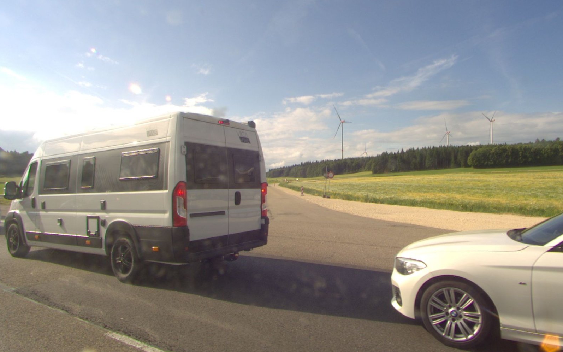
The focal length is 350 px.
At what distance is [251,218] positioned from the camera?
5.90 meters

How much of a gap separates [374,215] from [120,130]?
1439 centimetres

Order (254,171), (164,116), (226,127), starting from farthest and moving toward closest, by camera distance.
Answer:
(254,171), (226,127), (164,116)

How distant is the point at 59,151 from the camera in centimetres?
687

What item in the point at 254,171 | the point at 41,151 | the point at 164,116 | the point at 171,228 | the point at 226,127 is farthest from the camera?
the point at 41,151

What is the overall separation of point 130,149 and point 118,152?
26cm

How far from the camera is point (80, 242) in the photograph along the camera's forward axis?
6.18 meters

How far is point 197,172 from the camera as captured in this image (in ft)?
16.5

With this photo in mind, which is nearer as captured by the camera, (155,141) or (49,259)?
(155,141)

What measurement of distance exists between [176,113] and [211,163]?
85.7 inches

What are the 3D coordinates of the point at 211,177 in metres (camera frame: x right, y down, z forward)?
(-1.42, 0.03, 7.18)

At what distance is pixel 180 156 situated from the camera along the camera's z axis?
15.9ft

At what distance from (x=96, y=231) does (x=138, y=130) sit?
183 cm

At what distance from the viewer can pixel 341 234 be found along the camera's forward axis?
10.7 meters

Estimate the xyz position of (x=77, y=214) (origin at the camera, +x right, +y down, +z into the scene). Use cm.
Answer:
(-356, 65, 631)

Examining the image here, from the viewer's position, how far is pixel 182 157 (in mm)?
4831

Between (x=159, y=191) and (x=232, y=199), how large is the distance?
1097 millimetres

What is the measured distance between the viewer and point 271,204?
6.35 metres

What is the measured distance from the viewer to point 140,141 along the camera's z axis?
5408mm

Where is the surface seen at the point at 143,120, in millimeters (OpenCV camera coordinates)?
(-2112, -817, 5488)

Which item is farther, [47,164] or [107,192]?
[47,164]

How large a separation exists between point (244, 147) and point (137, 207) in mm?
1859

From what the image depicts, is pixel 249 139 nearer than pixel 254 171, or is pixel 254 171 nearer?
pixel 249 139
